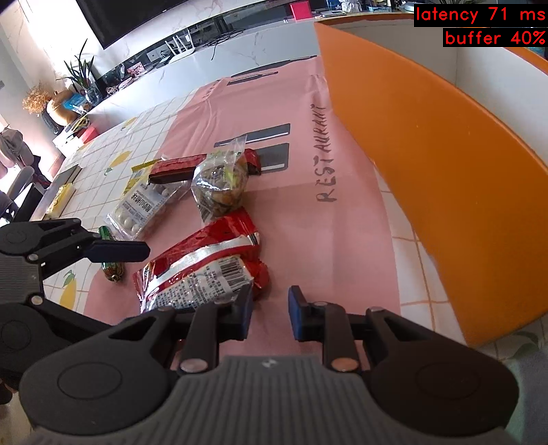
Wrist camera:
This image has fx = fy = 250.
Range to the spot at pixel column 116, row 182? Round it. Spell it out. Thirty-five centimetres.
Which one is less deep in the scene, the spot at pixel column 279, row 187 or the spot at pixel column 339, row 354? The spot at pixel column 339, row 354.
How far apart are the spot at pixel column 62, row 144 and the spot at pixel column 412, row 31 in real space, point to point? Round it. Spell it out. Two hundred seventy centimetres.
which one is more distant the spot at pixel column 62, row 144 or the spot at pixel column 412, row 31 The spot at pixel column 62, row 144.
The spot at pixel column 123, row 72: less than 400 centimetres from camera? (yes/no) Yes.
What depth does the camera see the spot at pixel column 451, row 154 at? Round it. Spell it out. Nine centimetres.
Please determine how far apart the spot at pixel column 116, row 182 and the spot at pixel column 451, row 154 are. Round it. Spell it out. Forty-two centimetres.
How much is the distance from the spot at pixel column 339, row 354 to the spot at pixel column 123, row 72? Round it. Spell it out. Two hundred forty-three centimetres.
